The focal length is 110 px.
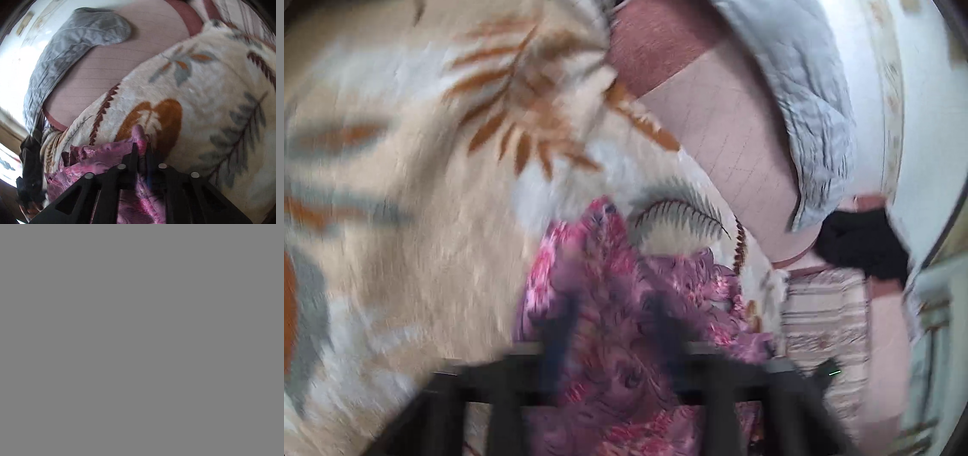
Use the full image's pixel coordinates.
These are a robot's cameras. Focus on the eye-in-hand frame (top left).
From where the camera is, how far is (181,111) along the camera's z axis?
142 mm

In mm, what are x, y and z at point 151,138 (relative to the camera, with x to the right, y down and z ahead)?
(16, 29, 149)

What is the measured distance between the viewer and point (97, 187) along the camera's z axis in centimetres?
6.6

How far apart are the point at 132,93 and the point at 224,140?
0.185 meters

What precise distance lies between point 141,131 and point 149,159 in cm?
4.8

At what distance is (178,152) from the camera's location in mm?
120

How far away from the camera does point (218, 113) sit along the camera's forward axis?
0.357 ft

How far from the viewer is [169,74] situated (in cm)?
18.8

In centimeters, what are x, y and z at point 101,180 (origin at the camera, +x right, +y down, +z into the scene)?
(-3.0, 4.8, 6.9)

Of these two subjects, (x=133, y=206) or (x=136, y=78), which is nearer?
(x=133, y=206)

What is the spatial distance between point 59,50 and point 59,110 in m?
0.250

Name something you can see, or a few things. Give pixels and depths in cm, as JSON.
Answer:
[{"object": "grey quilted cover", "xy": [72, 37], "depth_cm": 16.1}, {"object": "garment", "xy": [110, 155], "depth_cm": 14.3}, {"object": "pink quilted mattress", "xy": [120, 58], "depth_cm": 26.0}, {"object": "blanket", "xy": [198, 107], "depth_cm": 13.0}]

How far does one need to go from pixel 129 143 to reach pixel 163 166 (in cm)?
7.9

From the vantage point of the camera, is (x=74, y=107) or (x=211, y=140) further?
(x=74, y=107)

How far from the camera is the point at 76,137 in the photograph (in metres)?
0.266

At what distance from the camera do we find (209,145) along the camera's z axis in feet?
0.332

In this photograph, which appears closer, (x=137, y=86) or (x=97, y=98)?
(x=137, y=86)

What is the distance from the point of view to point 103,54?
0.798ft
